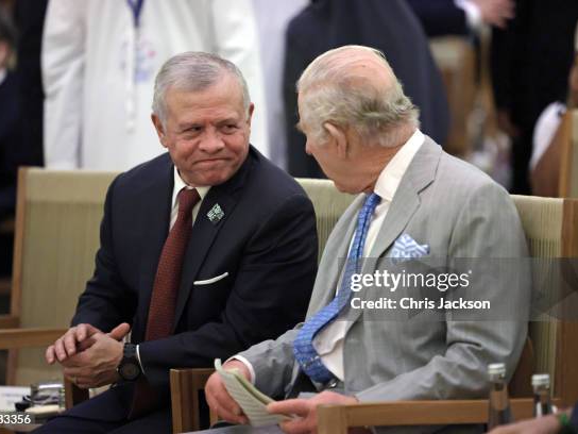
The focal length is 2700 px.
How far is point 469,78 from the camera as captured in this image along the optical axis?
26006 millimetres

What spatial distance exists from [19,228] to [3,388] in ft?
2.50

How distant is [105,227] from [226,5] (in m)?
2.54

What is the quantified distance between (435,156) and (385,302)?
459mm

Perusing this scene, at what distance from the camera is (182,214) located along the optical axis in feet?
27.1

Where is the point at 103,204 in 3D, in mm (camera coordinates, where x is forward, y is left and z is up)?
(9927, 682, 45)

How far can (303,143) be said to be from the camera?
1166cm

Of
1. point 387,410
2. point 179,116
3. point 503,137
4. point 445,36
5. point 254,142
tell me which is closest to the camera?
point 387,410

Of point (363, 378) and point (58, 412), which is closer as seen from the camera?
point (363, 378)

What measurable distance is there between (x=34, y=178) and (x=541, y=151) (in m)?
2.65

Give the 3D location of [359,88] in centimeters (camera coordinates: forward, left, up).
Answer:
(691, -18, 33)

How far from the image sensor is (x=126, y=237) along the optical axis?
27.9 feet

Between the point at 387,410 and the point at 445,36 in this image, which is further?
the point at 445,36

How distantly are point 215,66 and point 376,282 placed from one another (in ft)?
4.50

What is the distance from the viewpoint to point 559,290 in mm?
6893

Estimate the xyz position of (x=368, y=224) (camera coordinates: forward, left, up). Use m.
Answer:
(7.21, -0.21, -0.02)

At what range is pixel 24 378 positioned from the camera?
10.1 m

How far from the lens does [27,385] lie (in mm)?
9997

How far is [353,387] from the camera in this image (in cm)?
690

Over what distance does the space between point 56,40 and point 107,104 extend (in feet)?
1.64

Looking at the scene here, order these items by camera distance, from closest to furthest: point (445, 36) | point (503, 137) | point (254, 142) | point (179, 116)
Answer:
point (179, 116) → point (254, 142) → point (445, 36) → point (503, 137)

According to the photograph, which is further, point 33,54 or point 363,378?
point 33,54

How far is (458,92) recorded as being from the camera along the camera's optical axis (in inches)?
981
